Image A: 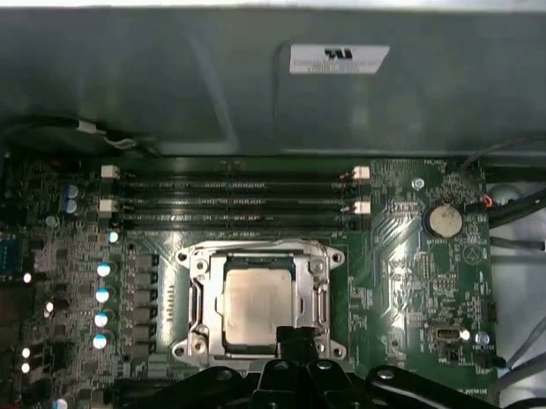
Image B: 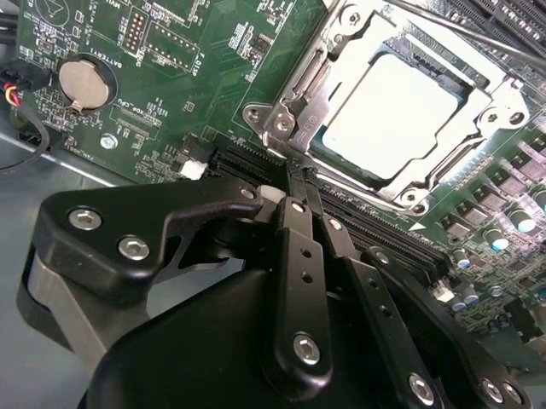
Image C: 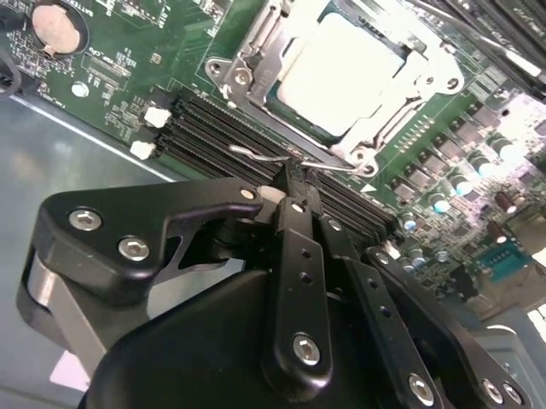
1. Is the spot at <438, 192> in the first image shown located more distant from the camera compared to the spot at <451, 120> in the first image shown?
yes
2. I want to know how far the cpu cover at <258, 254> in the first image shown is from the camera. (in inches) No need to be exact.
8 inches
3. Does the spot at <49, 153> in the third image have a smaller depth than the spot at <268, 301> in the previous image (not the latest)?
no
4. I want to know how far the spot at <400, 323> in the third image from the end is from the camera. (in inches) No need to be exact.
8 inches
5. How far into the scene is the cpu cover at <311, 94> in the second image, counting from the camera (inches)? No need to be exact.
5 inches
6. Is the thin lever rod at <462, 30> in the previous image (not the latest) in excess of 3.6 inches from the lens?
yes
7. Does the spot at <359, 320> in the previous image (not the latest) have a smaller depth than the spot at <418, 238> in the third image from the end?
yes
